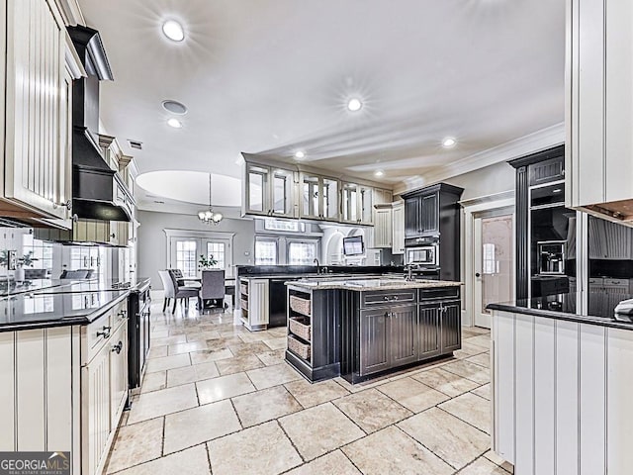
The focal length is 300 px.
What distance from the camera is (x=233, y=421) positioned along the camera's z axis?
2.12m

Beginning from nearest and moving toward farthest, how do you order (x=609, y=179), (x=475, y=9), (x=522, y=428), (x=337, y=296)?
(x=609, y=179) < (x=522, y=428) < (x=475, y=9) < (x=337, y=296)

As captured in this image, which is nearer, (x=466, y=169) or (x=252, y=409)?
(x=252, y=409)

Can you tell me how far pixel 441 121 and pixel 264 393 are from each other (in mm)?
3581

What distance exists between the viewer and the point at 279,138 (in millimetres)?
4125

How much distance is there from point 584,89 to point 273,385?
9.37 feet

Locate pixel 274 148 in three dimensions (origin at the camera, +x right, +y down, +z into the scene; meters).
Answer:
(-0.64, -1.34, 4.52)

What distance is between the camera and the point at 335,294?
2980mm

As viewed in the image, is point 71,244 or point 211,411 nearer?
point 211,411

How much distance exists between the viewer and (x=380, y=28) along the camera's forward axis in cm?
217

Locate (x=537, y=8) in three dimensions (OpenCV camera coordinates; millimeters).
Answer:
(1464, -1516, 1972)

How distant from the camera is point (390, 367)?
2896 millimetres

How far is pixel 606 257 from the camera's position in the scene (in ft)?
9.67

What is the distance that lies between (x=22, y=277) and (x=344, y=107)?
335cm

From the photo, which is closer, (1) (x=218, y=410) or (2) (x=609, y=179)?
(2) (x=609, y=179)

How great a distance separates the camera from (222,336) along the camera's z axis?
441 cm

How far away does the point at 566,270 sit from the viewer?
128 inches

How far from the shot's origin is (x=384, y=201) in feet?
21.1

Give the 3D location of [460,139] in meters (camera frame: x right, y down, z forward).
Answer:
(2.03, -1.39, 4.20)

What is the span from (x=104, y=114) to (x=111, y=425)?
334 centimetres

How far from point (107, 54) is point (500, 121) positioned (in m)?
4.15

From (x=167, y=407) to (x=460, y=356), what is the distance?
3.07 meters

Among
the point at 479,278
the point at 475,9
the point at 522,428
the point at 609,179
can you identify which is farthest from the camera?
the point at 479,278
